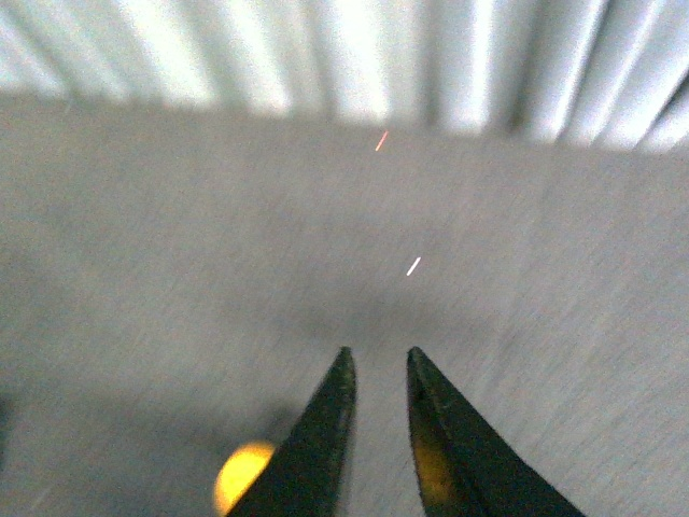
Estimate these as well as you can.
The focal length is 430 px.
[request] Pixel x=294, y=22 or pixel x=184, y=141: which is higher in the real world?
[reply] It's pixel x=294, y=22.
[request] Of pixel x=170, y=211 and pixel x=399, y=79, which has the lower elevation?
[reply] Pixel x=170, y=211 is lower.
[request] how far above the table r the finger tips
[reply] The drop is 242 mm.
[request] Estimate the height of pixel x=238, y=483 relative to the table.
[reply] Its height is 73 mm.
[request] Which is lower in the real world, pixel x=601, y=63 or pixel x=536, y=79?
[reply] It's pixel x=536, y=79.
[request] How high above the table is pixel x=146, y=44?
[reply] Its height is 82 mm.
